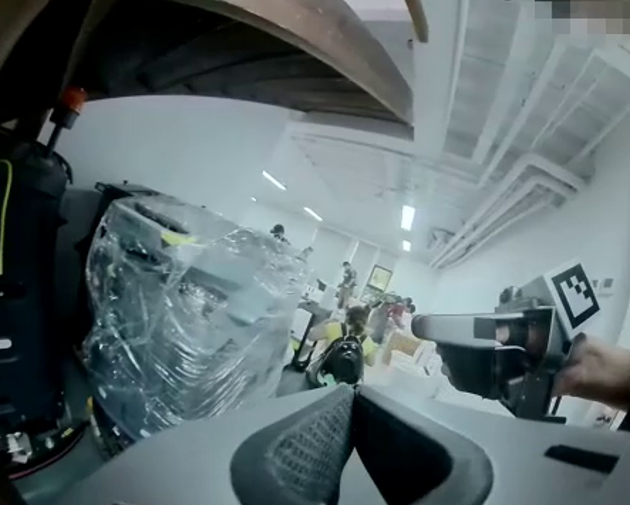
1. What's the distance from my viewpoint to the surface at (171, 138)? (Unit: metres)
That's 1.36 m.
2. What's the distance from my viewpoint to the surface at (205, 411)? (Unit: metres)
That's 0.51 m.
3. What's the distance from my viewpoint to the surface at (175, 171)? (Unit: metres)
That's 1.51 m.
